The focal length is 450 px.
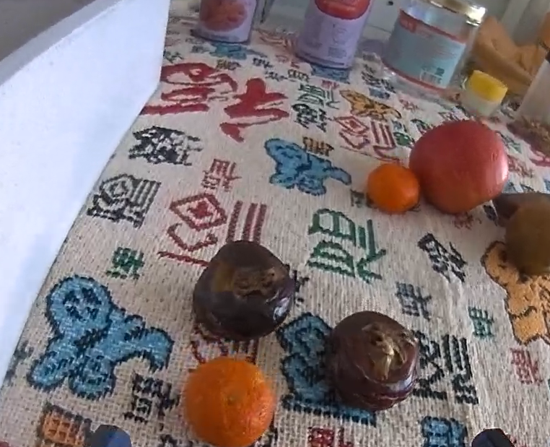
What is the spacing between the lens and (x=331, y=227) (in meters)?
0.26

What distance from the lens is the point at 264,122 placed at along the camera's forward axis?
1.095 ft

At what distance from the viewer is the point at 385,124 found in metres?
0.39

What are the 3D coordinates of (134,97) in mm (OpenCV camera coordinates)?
(-95, -89, 286)

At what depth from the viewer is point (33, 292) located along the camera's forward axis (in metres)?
0.17

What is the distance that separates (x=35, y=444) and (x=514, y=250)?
0.29 metres

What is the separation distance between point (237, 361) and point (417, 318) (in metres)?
0.11

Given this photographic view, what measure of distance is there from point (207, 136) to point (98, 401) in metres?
0.20

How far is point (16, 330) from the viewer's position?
0.512 ft

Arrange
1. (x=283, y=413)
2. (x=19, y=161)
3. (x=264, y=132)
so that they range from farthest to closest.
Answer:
1. (x=264, y=132)
2. (x=283, y=413)
3. (x=19, y=161)

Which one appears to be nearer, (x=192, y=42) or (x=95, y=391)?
(x=95, y=391)

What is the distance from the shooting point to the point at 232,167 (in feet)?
0.92

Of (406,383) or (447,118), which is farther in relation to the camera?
(447,118)

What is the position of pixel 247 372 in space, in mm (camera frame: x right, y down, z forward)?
(-10, 51, 147)

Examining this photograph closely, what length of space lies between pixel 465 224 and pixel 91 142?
0.25 meters

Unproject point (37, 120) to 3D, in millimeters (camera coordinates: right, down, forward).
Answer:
(-89, -43, 149)

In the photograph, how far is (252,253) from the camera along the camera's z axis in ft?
0.60

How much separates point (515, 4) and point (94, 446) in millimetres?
3033

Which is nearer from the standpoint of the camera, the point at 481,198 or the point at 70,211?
the point at 70,211

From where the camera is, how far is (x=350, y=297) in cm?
21.5

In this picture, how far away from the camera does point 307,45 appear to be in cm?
45.9

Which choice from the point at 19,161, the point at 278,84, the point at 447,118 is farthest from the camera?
the point at 447,118

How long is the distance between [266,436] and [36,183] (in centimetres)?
13.5
